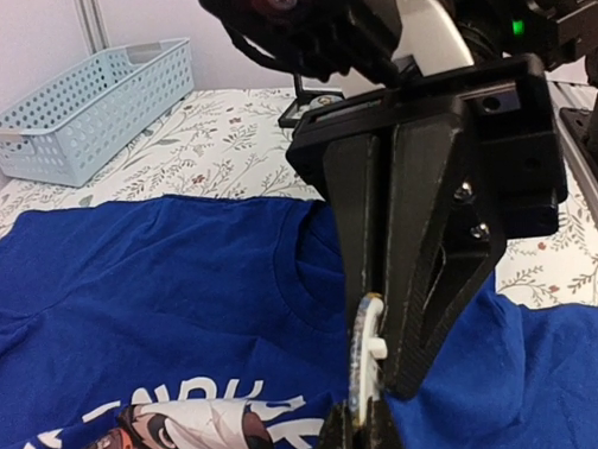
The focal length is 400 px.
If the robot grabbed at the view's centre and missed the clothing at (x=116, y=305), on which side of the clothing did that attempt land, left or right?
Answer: right
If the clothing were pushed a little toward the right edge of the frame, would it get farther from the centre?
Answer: no
